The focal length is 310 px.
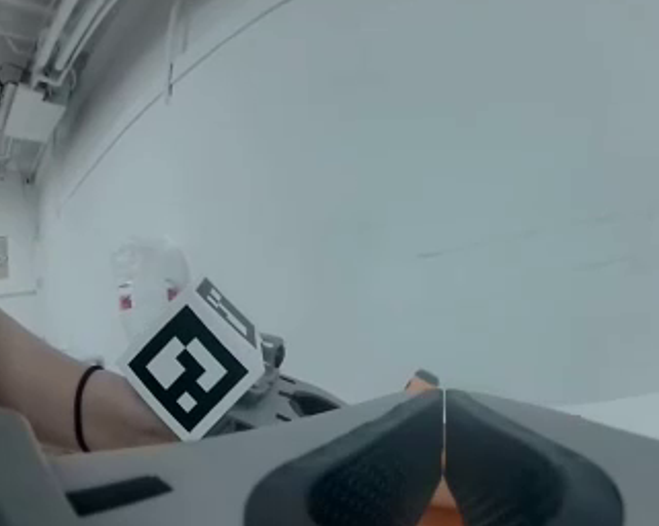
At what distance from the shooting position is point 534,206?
23.80 inches

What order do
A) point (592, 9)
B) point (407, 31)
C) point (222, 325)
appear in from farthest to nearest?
point (407, 31)
point (592, 9)
point (222, 325)

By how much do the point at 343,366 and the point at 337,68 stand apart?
93.9 centimetres

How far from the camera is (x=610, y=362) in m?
0.52

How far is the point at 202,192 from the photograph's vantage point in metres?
1.35

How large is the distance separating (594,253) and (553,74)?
467 mm

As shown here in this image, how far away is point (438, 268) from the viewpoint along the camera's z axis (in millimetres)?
767

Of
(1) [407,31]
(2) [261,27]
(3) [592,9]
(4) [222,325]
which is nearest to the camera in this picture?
(4) [222,325]

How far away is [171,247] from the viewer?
4.920 ft

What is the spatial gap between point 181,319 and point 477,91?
0.80 m

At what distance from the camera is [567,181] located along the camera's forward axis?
1.806 feet

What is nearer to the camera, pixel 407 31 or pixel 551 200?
pixel 551 200

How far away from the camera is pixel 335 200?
942 mm

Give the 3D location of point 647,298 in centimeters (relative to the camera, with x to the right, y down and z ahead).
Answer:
(69.9, 10.6, 45.6)

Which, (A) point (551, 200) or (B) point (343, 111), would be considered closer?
(A) point (551, 200)

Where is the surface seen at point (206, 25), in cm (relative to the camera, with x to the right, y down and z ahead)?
(-71.2, -113.7, 139.1)

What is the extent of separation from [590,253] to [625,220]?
11.7 cm

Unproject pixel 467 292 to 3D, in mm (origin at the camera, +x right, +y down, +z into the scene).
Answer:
(337, 81, 727)

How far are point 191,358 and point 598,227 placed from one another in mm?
763

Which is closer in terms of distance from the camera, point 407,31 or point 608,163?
point 608,163

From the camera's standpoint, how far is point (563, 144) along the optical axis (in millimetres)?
546

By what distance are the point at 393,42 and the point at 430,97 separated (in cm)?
23.7

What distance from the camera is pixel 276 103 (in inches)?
42.37
